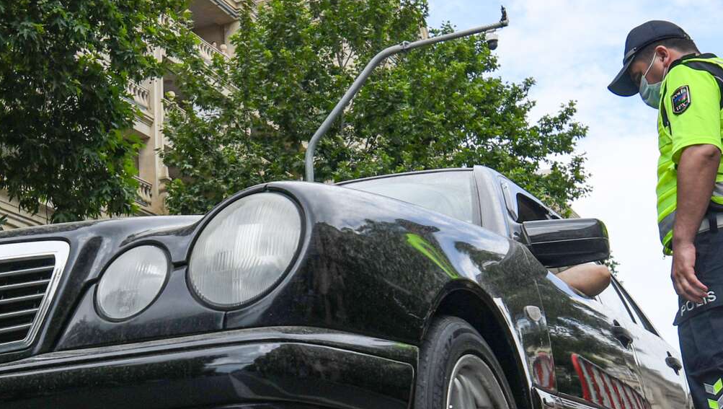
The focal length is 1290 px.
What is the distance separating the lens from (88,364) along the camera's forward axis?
7.76 feet

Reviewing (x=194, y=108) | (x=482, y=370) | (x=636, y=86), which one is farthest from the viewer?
(x=194, y=108)

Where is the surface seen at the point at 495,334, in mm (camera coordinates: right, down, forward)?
(334, 327, 3288)

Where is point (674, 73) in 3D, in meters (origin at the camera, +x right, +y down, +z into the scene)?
(1.01, -0.43, 4.33)

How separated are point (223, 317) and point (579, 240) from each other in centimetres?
180

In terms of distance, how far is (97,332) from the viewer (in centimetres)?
250

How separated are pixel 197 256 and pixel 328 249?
26 centimetres

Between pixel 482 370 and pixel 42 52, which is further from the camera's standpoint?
pixel 42 52

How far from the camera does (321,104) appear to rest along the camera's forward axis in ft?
80.2

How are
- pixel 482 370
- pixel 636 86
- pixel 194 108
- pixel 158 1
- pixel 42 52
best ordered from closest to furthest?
pixel 482 370
pixel 636 86
pixel 42 52
pixel 158 1
pixel 194 108

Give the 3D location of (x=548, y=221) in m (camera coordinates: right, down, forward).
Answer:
(0.59, 0.06, 4.22)

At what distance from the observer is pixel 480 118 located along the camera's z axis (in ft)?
84.1

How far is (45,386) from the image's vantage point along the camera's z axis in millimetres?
2347

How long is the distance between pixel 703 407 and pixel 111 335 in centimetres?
231

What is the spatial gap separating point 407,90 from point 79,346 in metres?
21.9

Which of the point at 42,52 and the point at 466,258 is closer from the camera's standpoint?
the point at 466,258

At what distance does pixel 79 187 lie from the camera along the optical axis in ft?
45.8

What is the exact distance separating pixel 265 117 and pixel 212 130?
1.06m

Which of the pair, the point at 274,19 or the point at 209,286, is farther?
the point at 274,19

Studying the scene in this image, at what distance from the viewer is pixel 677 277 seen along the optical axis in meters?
4.13

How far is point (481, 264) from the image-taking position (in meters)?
3.26

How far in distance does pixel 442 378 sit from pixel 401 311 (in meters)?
0.19

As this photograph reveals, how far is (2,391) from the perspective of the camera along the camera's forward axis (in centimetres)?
238
